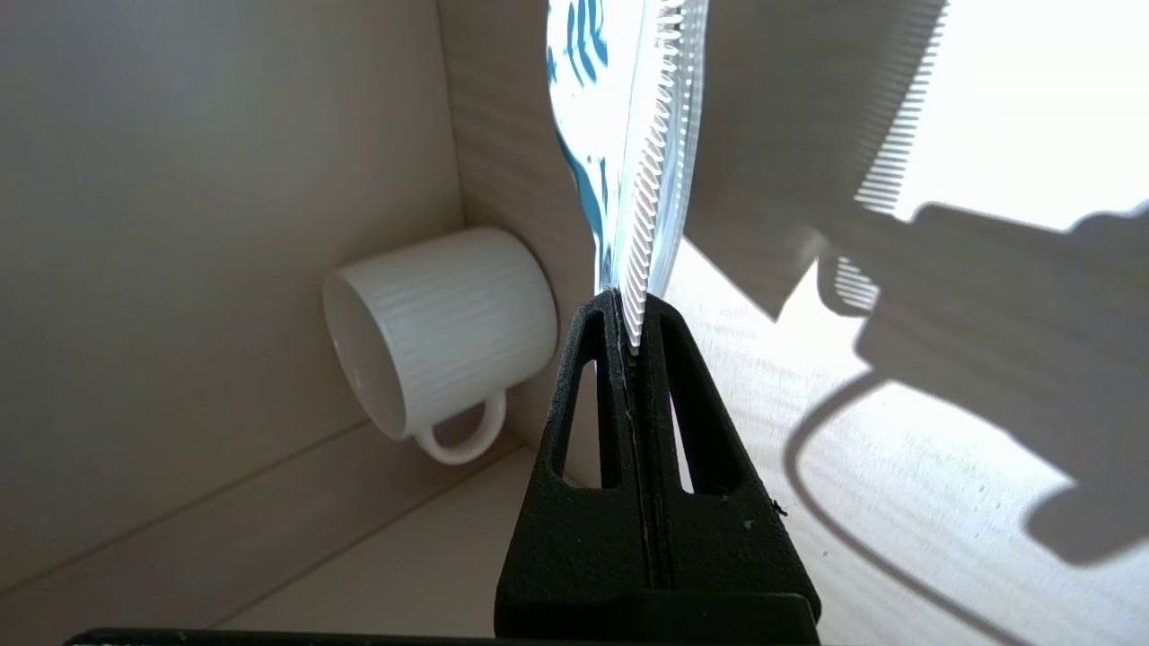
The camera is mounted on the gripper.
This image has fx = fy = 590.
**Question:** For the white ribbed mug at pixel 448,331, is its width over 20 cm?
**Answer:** no

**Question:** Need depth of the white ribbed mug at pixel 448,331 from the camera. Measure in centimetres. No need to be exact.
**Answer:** The depth is 28 cm.

